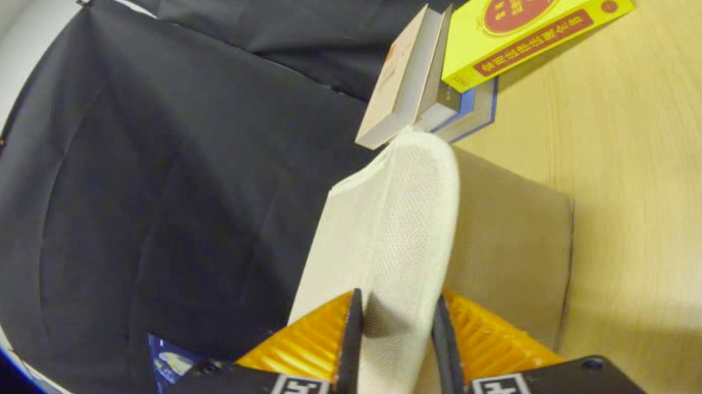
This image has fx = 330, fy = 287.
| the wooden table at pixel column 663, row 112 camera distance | 16cm |
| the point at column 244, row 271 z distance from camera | 101cm |
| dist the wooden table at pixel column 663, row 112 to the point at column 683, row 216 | 10cm |
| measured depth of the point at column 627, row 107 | 20cm |
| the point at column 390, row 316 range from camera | 13cm |
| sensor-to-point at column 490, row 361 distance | 8cm |
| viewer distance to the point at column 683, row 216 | 13cm |
